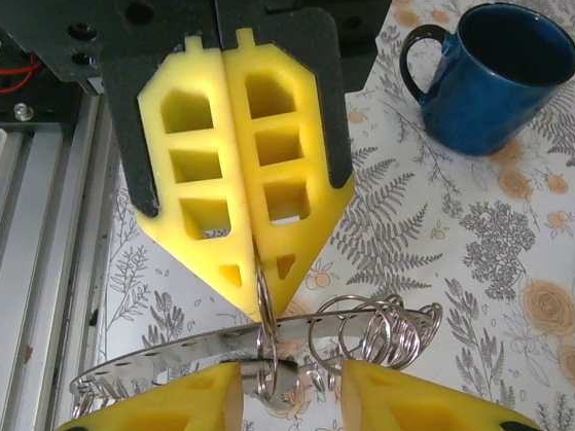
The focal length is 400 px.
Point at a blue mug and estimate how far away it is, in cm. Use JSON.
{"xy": [507, 61], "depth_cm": 33.1}
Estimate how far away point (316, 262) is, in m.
0.285
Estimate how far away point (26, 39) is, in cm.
9.8
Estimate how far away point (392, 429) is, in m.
0.062
